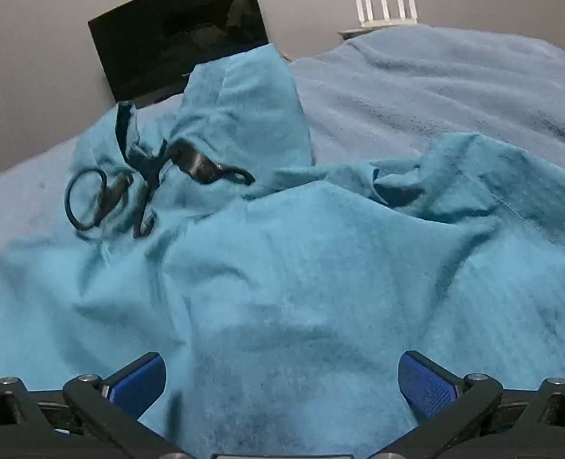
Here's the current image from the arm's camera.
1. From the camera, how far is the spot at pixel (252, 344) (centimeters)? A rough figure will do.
14 cm.
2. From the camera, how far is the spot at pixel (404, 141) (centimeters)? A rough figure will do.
32 cm.
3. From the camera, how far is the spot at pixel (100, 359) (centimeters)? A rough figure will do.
15 cm.
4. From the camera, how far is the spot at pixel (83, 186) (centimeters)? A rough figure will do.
33 cm.
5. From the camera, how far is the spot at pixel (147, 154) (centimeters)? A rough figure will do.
34 cm.
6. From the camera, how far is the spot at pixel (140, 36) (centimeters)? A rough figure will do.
143 cm.
